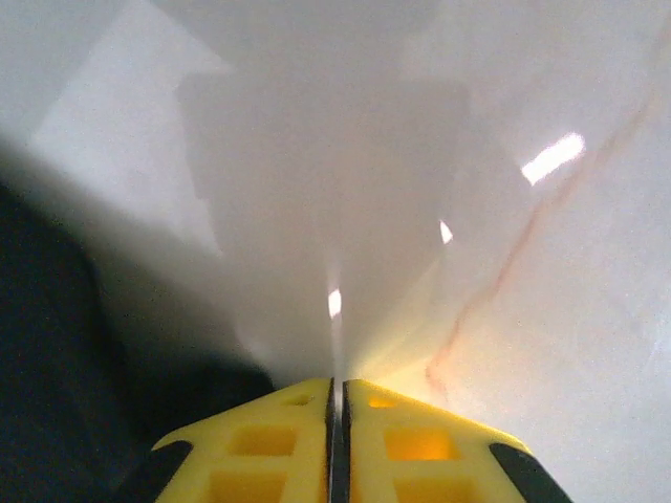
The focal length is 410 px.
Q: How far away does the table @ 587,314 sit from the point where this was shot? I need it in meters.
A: 0.083 m
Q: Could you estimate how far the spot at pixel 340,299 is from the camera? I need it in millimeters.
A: 79 mm
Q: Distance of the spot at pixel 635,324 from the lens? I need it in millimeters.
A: 85 mm
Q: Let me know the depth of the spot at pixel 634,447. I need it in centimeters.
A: 11.4 cm
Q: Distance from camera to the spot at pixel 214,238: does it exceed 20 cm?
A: no
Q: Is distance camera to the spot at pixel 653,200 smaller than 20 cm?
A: yes
